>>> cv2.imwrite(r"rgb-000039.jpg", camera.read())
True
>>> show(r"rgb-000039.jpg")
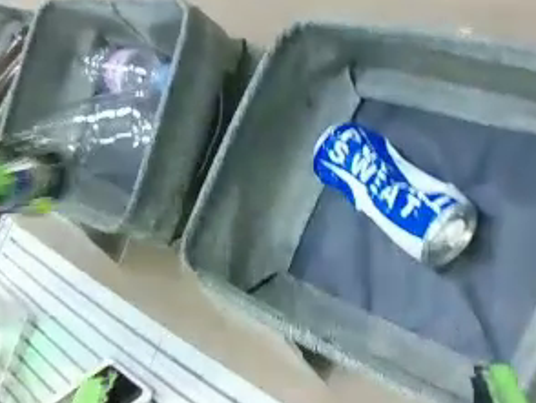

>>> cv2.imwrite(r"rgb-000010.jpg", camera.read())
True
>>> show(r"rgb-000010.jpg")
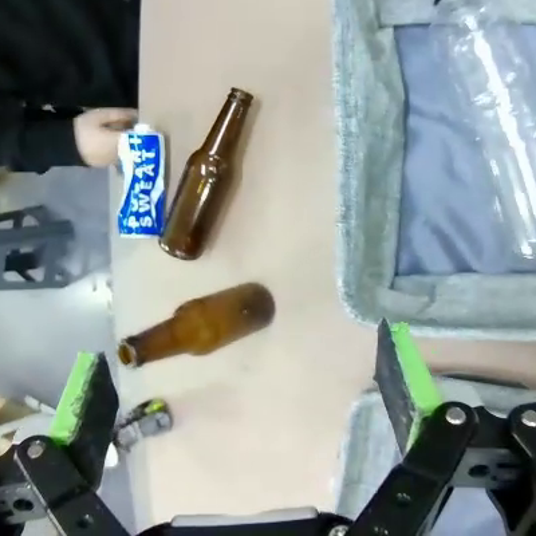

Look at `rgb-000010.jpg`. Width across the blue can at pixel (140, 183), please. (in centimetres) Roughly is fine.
5 centimeters
